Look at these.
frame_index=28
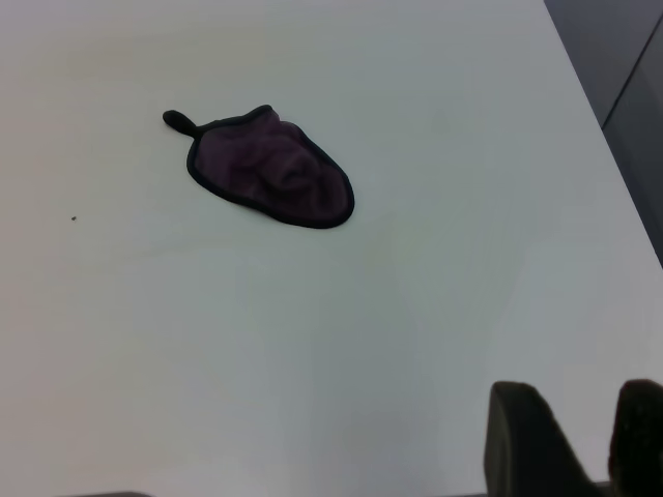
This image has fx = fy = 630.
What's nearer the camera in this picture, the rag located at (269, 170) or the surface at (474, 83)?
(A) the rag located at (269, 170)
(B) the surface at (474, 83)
A
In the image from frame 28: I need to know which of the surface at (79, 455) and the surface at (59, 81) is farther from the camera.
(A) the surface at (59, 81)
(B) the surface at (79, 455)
A
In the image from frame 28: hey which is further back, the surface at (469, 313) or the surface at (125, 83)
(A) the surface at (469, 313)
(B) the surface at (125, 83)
B
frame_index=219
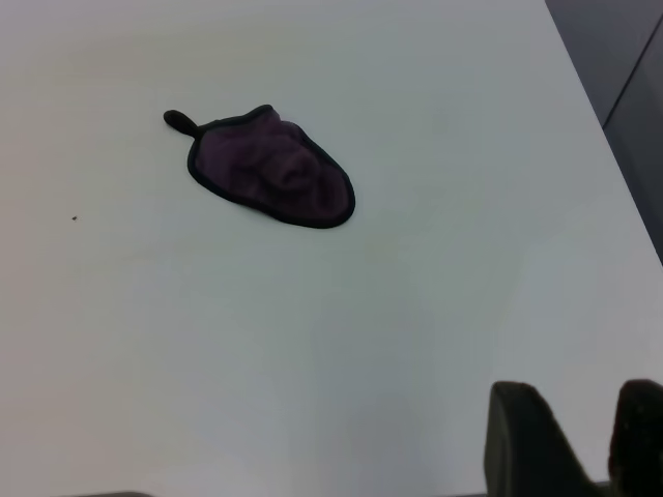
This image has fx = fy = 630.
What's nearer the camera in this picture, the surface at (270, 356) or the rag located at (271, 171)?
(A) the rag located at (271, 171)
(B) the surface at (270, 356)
B
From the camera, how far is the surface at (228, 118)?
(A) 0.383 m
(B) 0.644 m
B
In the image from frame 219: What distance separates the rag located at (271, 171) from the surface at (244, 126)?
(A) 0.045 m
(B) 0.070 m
B
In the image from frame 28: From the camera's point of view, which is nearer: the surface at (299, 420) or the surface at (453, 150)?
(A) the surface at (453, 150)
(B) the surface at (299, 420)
B
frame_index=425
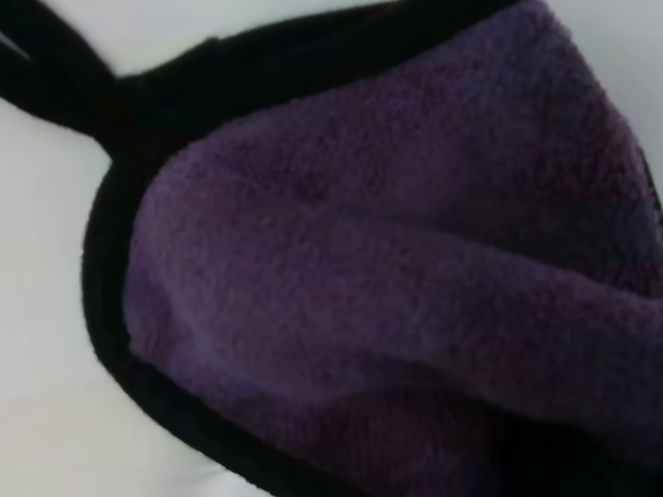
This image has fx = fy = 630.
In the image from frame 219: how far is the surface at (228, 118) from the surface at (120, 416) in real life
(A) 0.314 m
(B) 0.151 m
A
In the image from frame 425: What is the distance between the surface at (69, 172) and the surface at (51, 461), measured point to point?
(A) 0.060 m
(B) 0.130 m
A
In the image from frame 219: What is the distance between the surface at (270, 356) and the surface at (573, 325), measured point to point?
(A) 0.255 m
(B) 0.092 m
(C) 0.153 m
A
